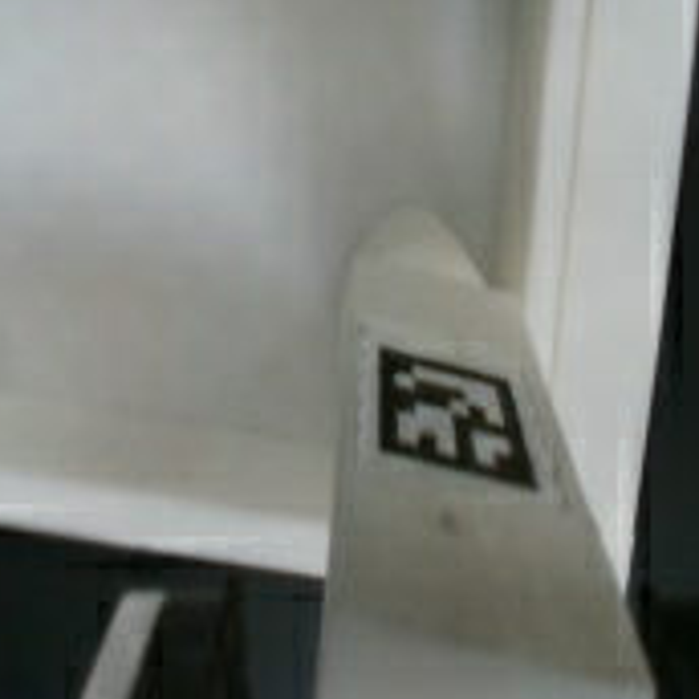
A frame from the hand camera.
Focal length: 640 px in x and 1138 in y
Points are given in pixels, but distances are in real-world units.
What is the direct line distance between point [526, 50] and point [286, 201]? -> The vector from point [526, 50] to point [286, 201] has a length of 2 inches.
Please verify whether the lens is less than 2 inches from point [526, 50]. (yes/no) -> No.
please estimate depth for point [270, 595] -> Point [270, 595] sits 7 inches from the camera.
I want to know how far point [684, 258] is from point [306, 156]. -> The 3D distance between point [684, 258] and point [306, 156] comes to 4 inches.
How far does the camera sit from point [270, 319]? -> Point [270, 319] has a depth from the camera of 6 inches.
